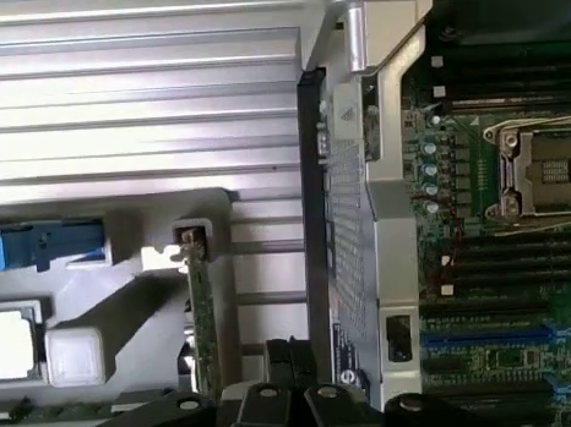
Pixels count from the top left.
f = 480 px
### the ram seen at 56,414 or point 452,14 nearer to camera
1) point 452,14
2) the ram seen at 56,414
1) point 452,14

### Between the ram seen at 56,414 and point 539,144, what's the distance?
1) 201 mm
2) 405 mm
2) 405 mm

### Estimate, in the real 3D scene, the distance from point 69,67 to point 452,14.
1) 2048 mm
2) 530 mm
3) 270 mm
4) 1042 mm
3) 270 mm

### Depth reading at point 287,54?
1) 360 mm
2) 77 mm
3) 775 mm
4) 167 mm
1) 360 mm

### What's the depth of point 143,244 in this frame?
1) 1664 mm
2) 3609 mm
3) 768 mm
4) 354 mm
4) 354 mm

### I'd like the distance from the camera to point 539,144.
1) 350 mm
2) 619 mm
1) 350 mm

